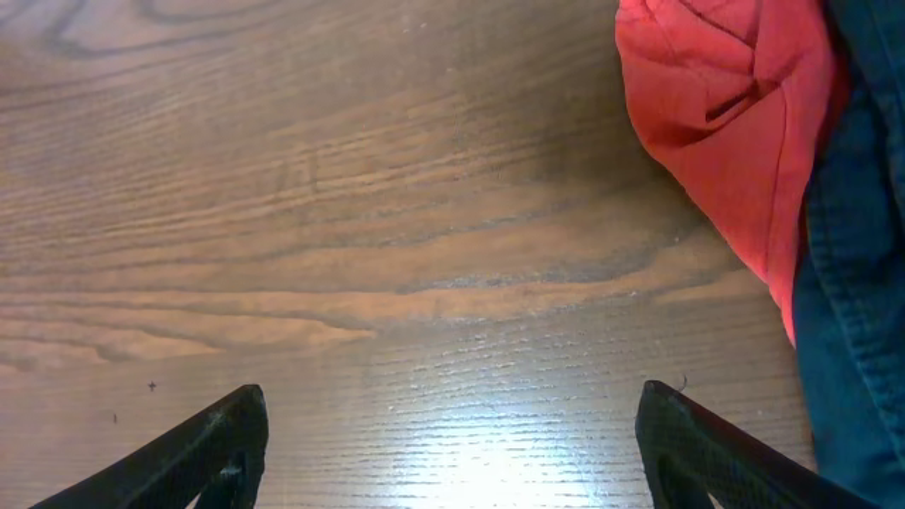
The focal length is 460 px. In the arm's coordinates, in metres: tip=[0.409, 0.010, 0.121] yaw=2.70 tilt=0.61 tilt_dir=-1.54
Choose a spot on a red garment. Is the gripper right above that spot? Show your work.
Red garment: pixel (730, 75)
Going straight down, the gripper lands at: (533, 353)
Error right in the image ≈ 0.085 m
Error up in the image ≈ 0.119 m
Image right, in the arm's axes = (cos(yaw), sin(yaw)) = (cos(2.70), sin(2.70)) = (-0.904, 0.427)
Image up, in the arm's axes = (-sin(yaw), cos(yaw)) = (-0.427, -0.904)
Move = error right × image right + error up × image up = 0.085 × (-0.904, 0.427) + 0.119 × (-0.427, -0.904) = (-0.128, -0.071) m
Target = tip + move = (0.409, 0.010) + (-0.128, -0.071) = (0.281, -0.061) m
Length of the move = √((-0.128)² + (-0.071)²) = 0.146 m
Lined up (within 0.02 m)? 0.146 ≥ 0.02, so no
